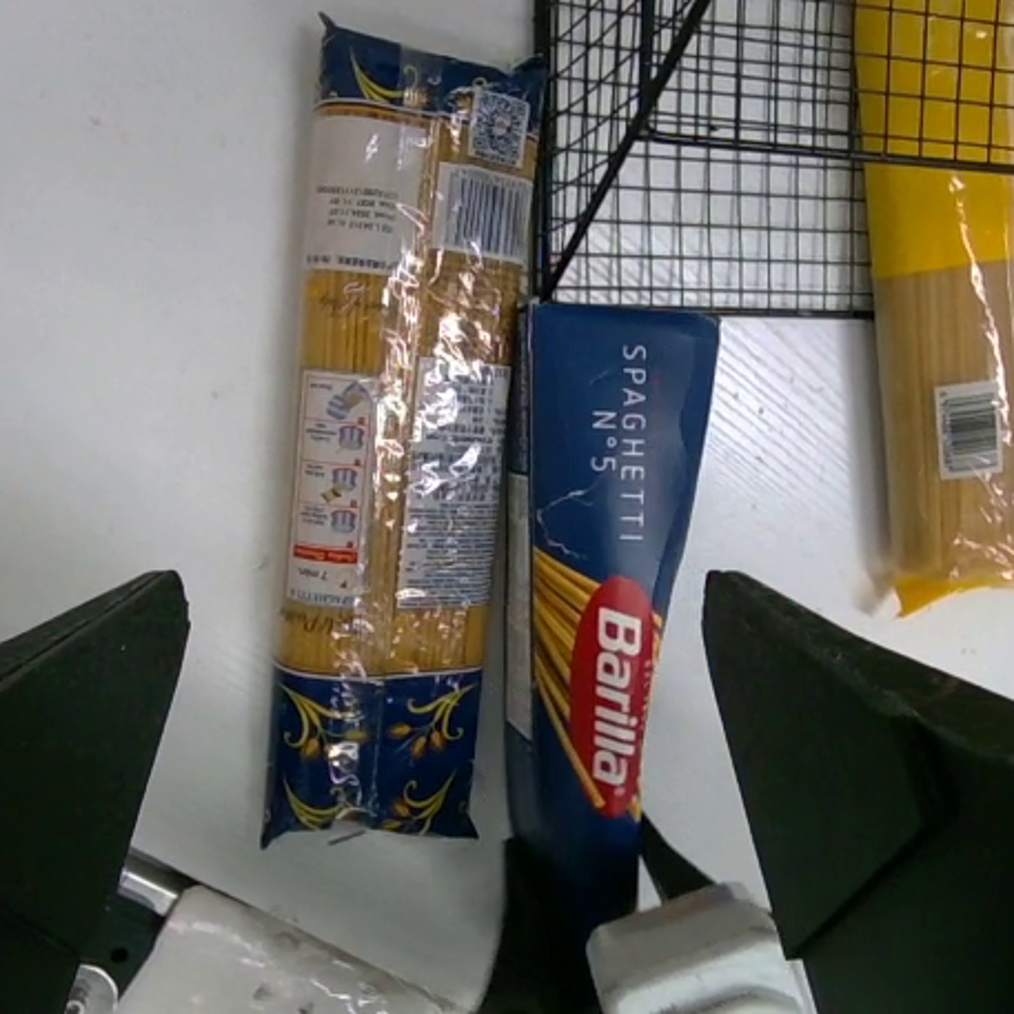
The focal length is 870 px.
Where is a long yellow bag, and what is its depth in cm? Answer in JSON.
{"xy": [424, 138], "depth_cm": 28.5}
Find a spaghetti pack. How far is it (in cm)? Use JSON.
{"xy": [615, 398], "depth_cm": 30.3}
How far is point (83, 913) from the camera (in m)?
0.112
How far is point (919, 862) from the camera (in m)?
0.079
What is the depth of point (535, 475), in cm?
30.5
